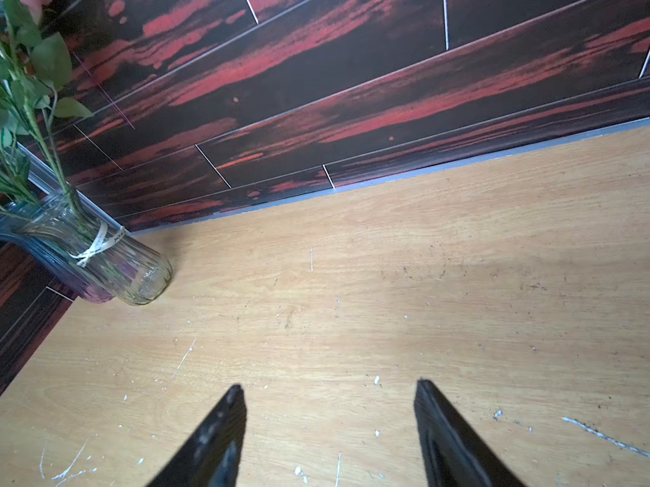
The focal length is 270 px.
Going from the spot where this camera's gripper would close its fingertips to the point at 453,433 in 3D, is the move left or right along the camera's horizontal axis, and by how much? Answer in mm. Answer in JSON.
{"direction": "right", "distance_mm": 32}

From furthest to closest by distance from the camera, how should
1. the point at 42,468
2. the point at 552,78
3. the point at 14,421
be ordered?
the point at 14,421 > the point at 42,468 > the point at 552,78

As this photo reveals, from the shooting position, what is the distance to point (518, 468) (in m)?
0.22

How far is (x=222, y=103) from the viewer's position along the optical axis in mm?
460

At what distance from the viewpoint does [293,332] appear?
0.37 m

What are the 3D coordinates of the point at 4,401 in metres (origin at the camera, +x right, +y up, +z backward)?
(-0.607, -0.280, -0.514)

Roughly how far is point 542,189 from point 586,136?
11.1cm

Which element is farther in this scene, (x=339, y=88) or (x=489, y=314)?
(x=339, y=88)

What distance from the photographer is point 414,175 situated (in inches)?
18.31

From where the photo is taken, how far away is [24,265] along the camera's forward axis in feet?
2.10

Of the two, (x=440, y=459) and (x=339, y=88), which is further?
(x=339, y=88)

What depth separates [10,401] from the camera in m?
0.51

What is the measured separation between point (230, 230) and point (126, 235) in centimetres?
18.6

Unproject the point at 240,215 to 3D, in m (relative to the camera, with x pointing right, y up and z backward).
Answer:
(-0.188, 0.057, -0.600)

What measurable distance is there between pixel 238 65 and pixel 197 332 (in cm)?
39.3

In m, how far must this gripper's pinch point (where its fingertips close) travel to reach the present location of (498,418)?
0.23

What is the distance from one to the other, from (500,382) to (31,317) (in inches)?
37.14

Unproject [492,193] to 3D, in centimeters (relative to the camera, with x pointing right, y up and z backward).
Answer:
(23.5, 6.6, -38.5)

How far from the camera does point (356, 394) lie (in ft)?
0.96

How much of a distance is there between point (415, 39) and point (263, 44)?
0.680ft

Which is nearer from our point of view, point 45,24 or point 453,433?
point 453,433

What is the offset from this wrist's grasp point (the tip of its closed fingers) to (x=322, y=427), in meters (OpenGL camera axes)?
(-0.003, -0.130, -0.191)

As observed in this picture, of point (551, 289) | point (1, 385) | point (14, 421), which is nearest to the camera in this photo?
point (551, 289)

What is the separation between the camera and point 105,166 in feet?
2.03

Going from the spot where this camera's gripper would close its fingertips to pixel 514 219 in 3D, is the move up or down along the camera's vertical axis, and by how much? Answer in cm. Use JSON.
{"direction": "up", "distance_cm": 7.9}

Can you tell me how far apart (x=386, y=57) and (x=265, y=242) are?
1.101ft

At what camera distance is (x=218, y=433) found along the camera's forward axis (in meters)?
0.08
